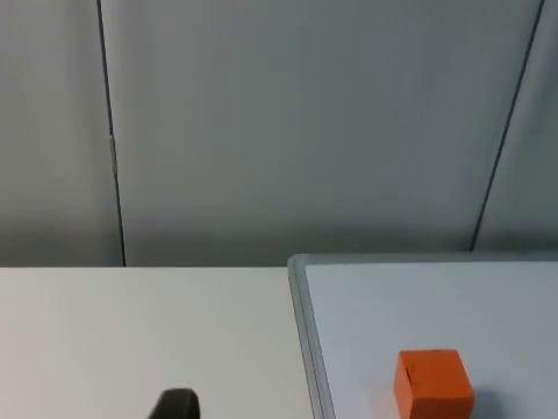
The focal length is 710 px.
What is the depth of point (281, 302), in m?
0.744
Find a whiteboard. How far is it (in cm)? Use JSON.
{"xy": [522, 320], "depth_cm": 71.5}
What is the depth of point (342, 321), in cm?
71.1
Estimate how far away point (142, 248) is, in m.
0.843
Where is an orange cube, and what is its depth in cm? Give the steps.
Pixel: (434, 392)
Edges: (395, 394), (472, 391)
Span in pixels = √((472 − 395)² + (394 − 391)²) = 77 px
Actual span ≈ 6.5 cm
Depth = focal length × actual span ÷ span in pixels = 710 × 6.5 ÷ 77 = 59.9 cm
